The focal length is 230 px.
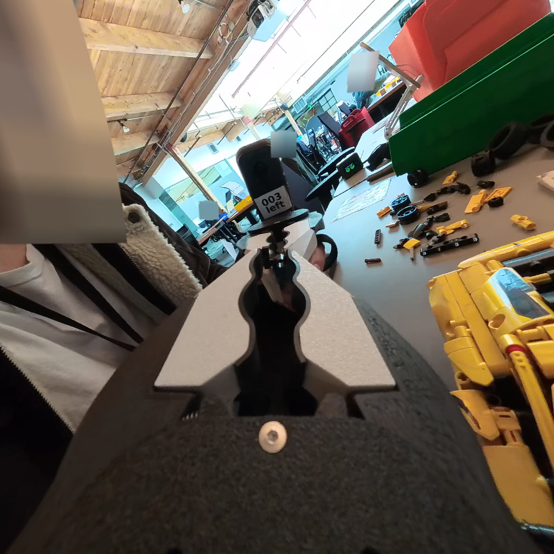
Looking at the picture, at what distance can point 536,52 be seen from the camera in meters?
0.299

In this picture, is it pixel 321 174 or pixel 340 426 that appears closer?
pixel 340 426

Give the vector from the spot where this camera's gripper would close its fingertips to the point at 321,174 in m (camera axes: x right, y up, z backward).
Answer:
(0.275, 0.613, -1.276)

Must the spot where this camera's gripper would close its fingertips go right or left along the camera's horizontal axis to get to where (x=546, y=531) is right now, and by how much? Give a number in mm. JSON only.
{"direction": "right", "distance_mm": 89}

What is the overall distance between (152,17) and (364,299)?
5.108 metres

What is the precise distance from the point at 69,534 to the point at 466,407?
0.151 meters

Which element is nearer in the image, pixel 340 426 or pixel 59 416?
pixel 340 426

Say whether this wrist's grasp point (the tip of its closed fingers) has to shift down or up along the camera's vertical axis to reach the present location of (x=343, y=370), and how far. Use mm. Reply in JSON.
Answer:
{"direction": "down", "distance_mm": 42}

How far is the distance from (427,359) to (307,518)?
190 mm

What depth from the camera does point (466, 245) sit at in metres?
0.254

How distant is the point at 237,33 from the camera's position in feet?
13.105

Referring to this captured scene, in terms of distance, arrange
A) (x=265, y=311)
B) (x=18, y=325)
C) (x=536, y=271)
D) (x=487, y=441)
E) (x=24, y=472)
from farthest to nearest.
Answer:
(x=265, y=311)
(x=18, y=325)
(x=24, y=472)
(x=536, y=271)
(x=487, y=441)

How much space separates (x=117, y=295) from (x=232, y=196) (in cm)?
452.0

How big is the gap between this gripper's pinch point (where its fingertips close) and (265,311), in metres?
0.219

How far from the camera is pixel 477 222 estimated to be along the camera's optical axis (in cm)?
27.1

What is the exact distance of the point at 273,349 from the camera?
0.932 ft

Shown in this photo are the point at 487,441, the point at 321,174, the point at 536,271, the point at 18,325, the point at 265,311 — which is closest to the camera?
the point at 487,441

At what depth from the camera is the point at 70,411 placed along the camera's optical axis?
225 mm

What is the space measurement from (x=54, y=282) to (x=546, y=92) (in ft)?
2.251

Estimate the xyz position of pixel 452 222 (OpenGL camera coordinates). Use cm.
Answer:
(22.6, 7.0, -30.0)

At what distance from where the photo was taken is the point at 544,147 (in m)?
0.298

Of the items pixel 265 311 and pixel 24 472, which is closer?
pixel 24 472

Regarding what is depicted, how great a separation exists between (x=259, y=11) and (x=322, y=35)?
1927mm

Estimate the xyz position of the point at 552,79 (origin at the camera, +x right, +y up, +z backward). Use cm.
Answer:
(36.9, 26.5, -31.2)

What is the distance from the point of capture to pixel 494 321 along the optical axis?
0.410 ft

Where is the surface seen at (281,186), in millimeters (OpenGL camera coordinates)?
(5, 104, -268)

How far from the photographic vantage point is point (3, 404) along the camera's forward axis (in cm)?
19.1
